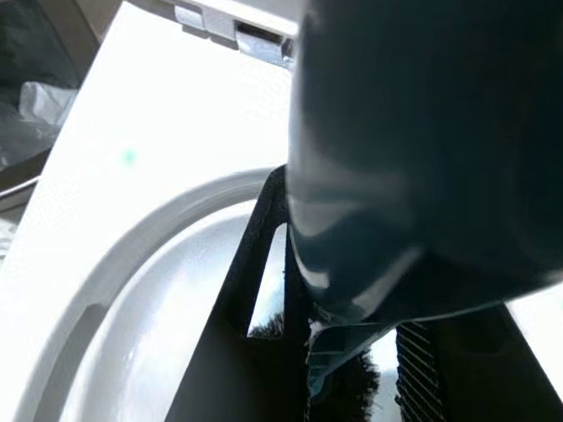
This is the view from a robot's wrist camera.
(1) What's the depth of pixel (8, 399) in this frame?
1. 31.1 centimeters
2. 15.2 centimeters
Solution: 1
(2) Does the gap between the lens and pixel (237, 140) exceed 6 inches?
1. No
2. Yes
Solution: 2
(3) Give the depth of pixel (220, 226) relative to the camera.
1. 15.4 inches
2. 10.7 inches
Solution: 1
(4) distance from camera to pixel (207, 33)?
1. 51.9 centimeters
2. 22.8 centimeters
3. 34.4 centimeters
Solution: 3
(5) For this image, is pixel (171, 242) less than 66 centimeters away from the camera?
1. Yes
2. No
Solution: 1
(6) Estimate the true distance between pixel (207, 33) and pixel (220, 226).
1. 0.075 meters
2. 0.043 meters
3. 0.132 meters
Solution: 3
